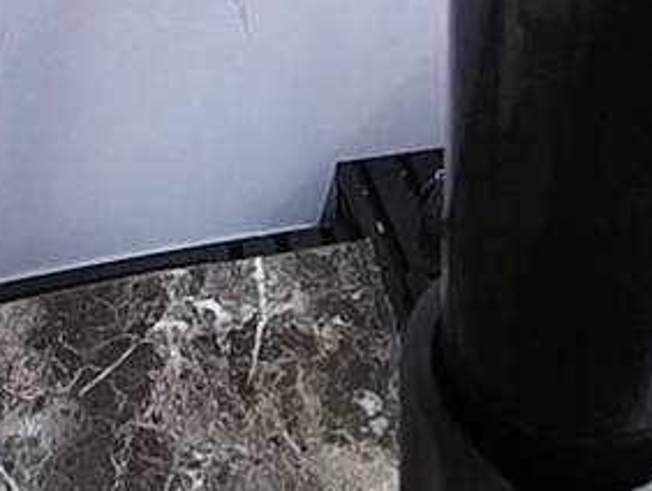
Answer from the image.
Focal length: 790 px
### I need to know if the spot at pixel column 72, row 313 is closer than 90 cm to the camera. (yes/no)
Yes.

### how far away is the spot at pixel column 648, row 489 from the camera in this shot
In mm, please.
I'd say 90 mm.

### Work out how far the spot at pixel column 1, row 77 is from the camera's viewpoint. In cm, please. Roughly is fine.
Roughly 43 cm.

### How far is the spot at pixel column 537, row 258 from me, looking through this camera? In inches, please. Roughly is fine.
About 3 in.

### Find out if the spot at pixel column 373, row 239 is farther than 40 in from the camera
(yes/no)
No.

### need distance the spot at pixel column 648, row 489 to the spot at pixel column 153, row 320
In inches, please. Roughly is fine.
Around 14 in.

